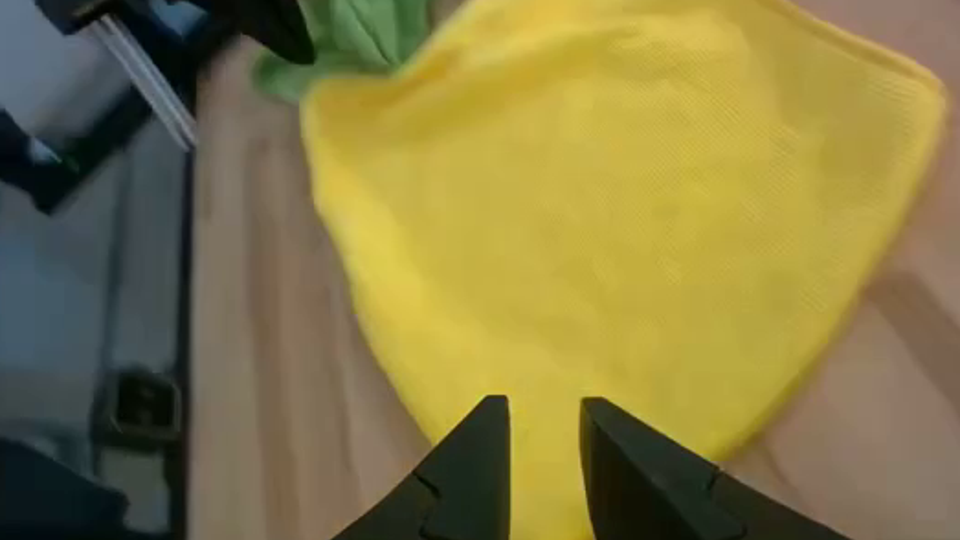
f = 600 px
Getting the TCP in line with the green towel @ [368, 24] takes 10.0 cm to the left and 10.1 cm up.
The yellow cloth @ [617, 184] lies to the gripper's right.
Counting only the direction the gripper points, the yellow cloth is ahead of the jaw tips by 20.6 cm.
The along-axis distance from the fingertips to the green towel works out to 34.4 cm.
